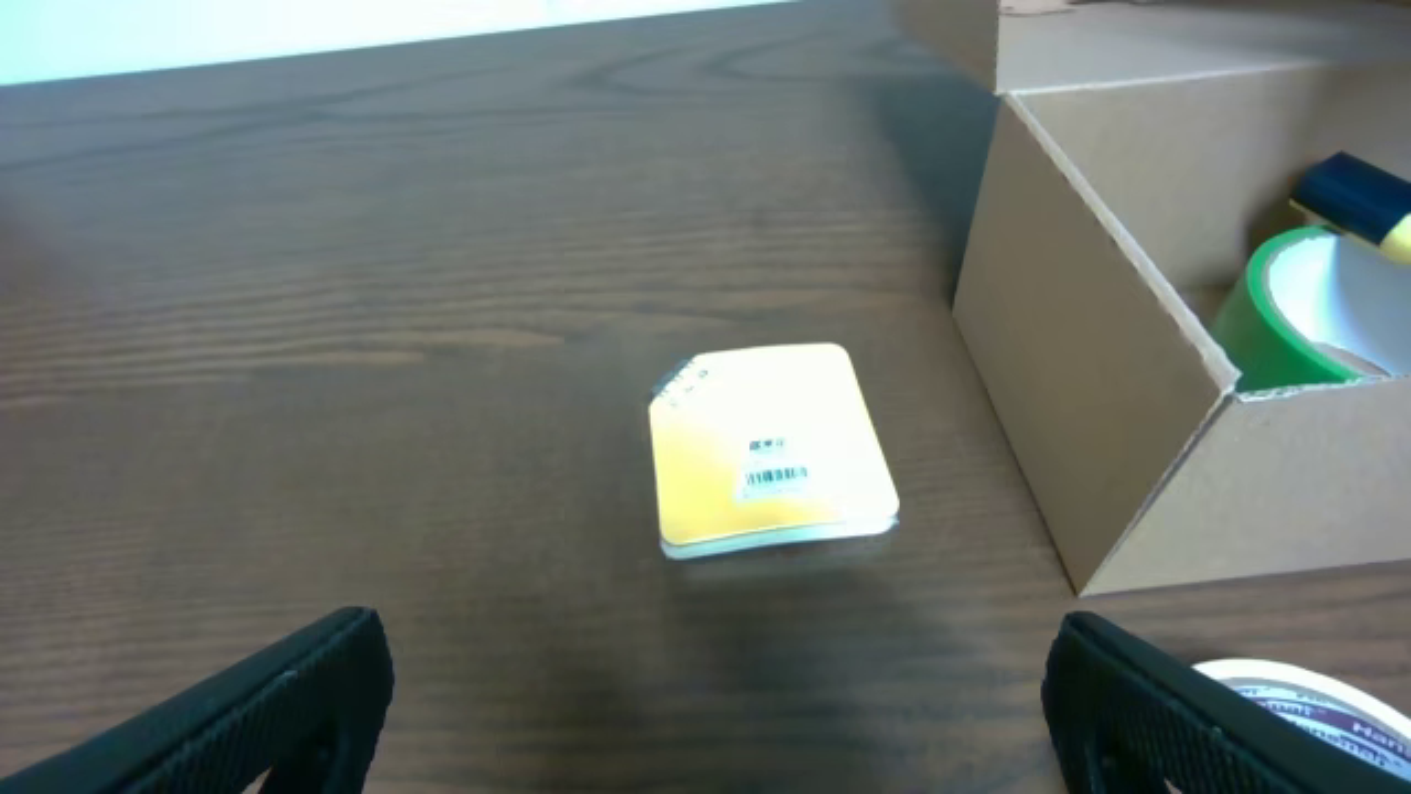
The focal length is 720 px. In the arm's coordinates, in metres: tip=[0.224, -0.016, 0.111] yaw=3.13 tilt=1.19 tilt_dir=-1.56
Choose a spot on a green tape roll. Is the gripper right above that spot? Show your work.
Green tape roll: pixel (1295, 342)
Where the gripper would land: below the image
Gap right in the image: about 0.173 m
Gap up in the image: about 0.116 m
Image right, in the arm's axes = (cos(yaw), sin(yaw)) = (cos(3.13), sin(3.13)) = (-1.000, 0.012)
Image up, in the arm's axes = (-sin(yaw), cos(yaw)) = (-0.012, -1.000)
Move = gap right * image right + gap up * image up = 0.173 * (-1.000, 0.012) + 0.116 * (-0.012, -1.000) = (-0.174, -0.114) m
New position = tip + move = (0.224, -0.016) + (-0.174, -0.114) = (0.050, -0.130) m
Length of the move = sqrt((-0.174)^2 + (-0.114)^2) = 0.208 m
Lined up (within 0.02 m)? 0.208 >= 0.02, so no
